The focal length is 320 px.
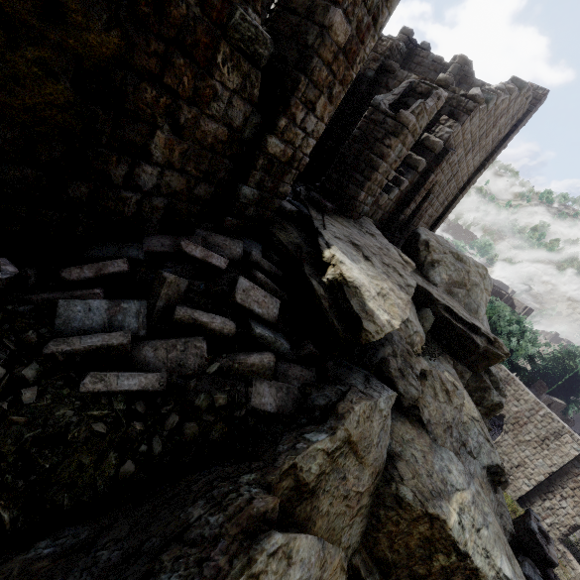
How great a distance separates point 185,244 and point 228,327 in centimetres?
155

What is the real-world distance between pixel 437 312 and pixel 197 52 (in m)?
12.0

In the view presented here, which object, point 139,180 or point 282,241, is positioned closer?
point 139,180

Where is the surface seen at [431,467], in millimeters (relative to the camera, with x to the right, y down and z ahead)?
(2736, 3419, 6109)

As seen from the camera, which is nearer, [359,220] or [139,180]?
[139,180]

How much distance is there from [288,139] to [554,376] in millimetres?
55224

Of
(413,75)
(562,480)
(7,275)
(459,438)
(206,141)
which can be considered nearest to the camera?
(7,275)

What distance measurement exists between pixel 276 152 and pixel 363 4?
8.33 ft

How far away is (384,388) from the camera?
18.9ft

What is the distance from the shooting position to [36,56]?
2.99 m

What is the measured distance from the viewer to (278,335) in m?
5.23

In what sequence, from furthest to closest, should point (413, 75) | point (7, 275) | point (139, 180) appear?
point (413, 75)
point (139, 180)
point (7, 275)

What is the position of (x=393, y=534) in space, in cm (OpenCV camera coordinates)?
(171, 405, 526)

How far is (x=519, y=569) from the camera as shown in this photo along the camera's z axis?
579 cm

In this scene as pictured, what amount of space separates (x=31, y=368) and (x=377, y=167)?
8829 mm

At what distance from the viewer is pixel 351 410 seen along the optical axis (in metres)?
4.60

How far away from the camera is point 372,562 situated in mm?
5353

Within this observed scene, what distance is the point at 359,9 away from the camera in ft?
16.0

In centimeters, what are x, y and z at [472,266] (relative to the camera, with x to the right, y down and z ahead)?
(918, -120, 1579)

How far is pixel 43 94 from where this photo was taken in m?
3.21

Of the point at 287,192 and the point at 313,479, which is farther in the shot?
the point at 287,192

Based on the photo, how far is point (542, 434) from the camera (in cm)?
2369

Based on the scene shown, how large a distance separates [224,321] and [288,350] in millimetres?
1210
